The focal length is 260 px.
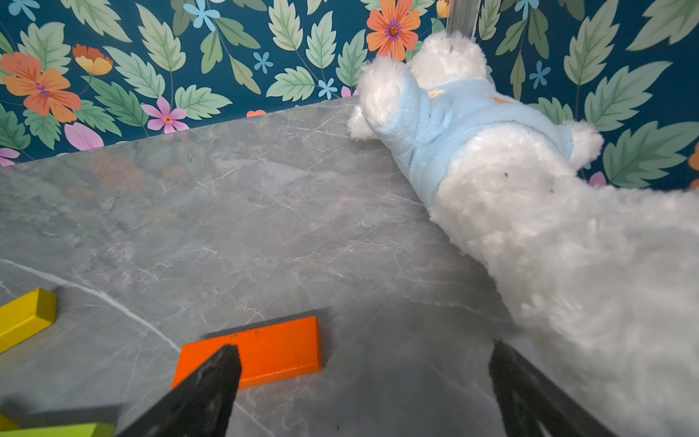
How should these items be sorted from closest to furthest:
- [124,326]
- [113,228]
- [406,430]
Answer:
1. [406,430]
2. [124,326]
3. [113,228]

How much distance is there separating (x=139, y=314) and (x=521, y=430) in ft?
0.837

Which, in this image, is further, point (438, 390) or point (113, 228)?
point (113, 228)

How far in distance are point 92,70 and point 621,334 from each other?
1.728ft

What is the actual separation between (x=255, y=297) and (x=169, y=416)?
0.456 ft

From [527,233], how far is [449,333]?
9.8 cm

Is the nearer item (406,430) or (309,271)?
(406,430)

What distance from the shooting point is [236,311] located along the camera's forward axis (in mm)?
205

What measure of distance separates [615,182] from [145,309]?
439mm

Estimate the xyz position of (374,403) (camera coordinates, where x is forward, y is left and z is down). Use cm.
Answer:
(15.9, -1.6, 10.5)

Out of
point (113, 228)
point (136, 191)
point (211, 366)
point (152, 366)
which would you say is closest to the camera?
point (211, 366)

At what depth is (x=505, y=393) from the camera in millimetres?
88

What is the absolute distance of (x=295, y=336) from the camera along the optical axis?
0.174 metres

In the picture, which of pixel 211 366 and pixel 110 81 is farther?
pixel 110 81

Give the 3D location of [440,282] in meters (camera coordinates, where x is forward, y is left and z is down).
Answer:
(0.204, -0.072, 0.047)

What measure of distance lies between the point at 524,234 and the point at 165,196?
0.347 m

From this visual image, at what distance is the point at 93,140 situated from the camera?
0.385 metres

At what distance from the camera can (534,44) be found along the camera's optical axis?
30.3 centimetres

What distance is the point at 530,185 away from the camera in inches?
4.86

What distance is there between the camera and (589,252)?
0.297ft

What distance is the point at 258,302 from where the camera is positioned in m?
0.207

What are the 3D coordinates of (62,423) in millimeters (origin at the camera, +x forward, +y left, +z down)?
(168, 179, 119)

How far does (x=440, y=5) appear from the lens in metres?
0.365
